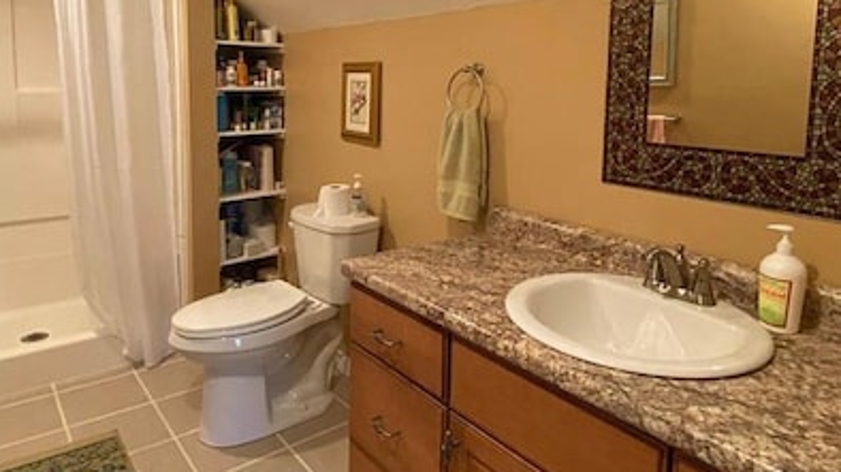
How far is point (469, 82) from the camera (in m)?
1.926
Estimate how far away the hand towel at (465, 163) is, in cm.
184.8
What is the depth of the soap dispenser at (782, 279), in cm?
113.8
